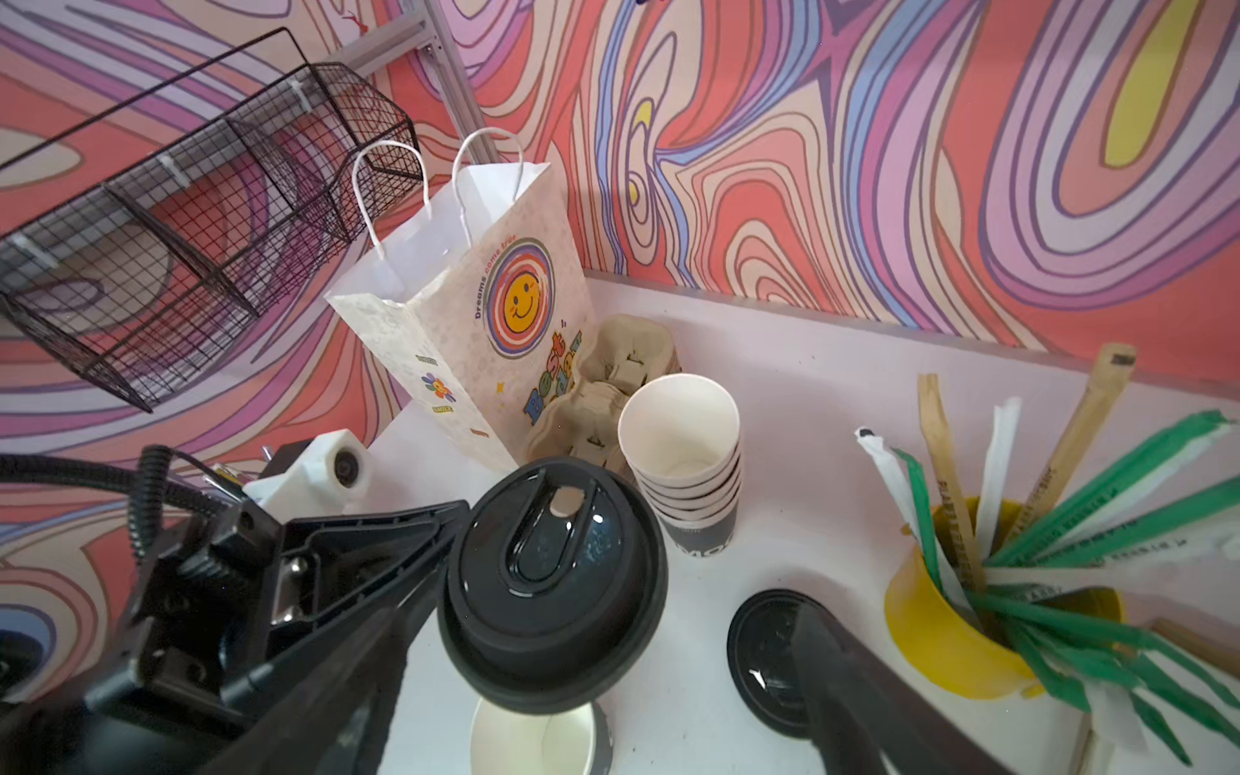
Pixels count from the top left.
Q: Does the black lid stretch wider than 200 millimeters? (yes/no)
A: No
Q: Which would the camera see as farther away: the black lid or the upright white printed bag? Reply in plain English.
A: The upright white printed bag, it's more distant.
